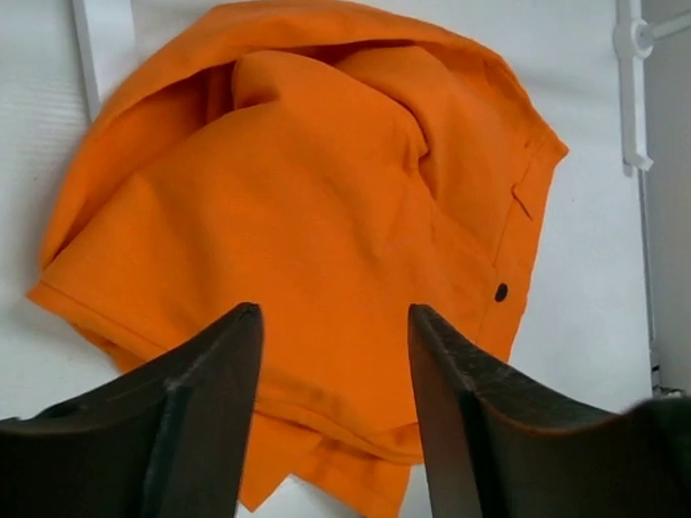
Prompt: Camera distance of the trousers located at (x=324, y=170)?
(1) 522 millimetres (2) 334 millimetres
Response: (2)

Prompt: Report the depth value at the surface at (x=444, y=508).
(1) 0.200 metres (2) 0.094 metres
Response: (2)

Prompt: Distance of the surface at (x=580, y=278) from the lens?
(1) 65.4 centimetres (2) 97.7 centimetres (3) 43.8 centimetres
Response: (1)

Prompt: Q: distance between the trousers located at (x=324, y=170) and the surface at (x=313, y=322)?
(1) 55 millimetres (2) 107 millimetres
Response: (2)

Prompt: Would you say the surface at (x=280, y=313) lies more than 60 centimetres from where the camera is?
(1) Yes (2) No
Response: (2)

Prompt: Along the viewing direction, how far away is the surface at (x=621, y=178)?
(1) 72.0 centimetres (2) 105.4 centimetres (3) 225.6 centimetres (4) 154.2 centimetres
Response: (1)

